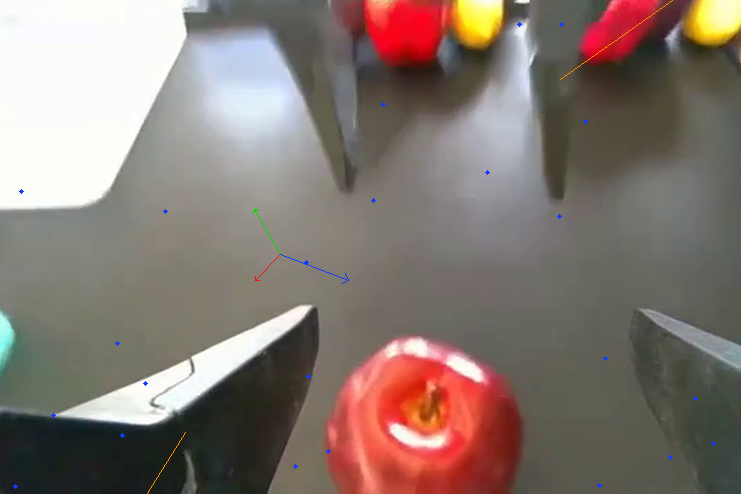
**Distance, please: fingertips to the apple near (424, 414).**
5.4 cm.

